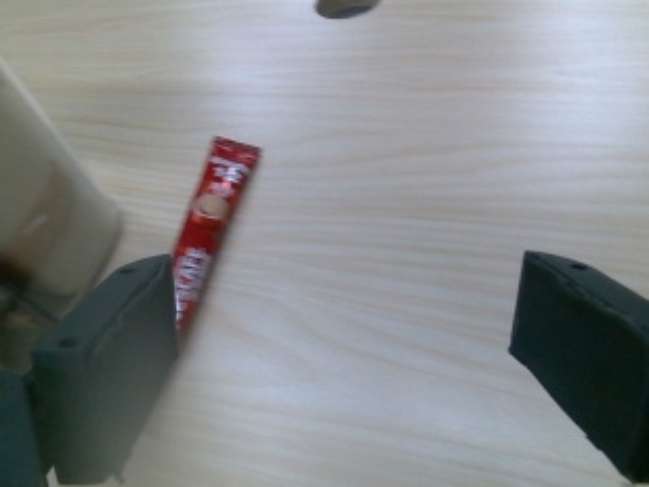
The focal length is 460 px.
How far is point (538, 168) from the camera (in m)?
0.21
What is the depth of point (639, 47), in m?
0.24
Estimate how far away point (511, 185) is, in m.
0.21
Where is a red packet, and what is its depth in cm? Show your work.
Location: (232, 160)
Edges: (184, 226), (219, 241)
Span in the image = √((219 − 184)² + (241 − 226)²) = 38 px
Actual span ≈ 1.9 cm
Distance from the camera = focal length × actual span ÷ span in the image = 460 × 1.9 ÷ 38 = 23.0 cm
